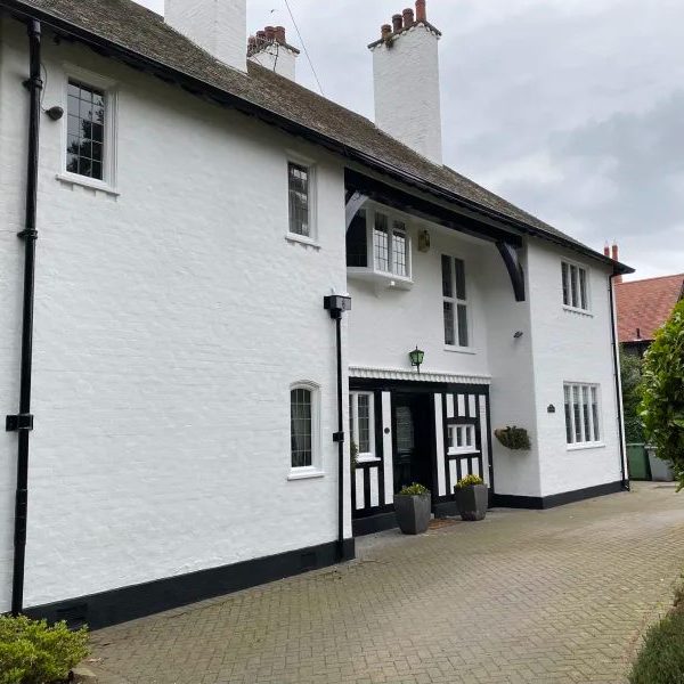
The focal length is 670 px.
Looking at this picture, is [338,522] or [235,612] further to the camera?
[338,522]

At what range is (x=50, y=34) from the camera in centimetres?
674

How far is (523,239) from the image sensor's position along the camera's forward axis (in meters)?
14.7

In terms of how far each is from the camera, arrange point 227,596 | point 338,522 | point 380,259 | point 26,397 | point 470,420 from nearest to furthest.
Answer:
point 26,397
point 227,596
point 338,522
point 380,259
point 470,420

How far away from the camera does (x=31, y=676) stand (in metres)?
4.44

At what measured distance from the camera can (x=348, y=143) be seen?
10578 millimetres

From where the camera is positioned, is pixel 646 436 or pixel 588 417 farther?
pixel 588 417

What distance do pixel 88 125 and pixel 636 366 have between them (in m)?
21.4

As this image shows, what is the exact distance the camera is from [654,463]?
781 inches

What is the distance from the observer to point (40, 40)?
21.6 feet

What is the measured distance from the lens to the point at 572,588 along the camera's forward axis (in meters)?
7.63

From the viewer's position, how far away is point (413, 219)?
42.7 feet

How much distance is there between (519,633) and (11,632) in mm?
4223

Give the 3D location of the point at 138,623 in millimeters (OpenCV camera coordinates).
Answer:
(-2058, 2842, 6805)

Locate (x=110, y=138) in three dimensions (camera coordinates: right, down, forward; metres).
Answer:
(-2.55, -2.24, 7.40)

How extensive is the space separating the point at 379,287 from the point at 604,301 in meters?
8.51

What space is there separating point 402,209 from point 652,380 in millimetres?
6584

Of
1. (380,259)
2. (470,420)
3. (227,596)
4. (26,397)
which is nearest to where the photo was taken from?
(26,397)

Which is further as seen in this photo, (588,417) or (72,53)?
(588,417)

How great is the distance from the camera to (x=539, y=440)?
564 inches

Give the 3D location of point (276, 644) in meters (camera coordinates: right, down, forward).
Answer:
(-0.59, 2.73, 6.08)

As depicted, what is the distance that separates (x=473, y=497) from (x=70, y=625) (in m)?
8.23

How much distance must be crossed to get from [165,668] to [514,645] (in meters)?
2.96
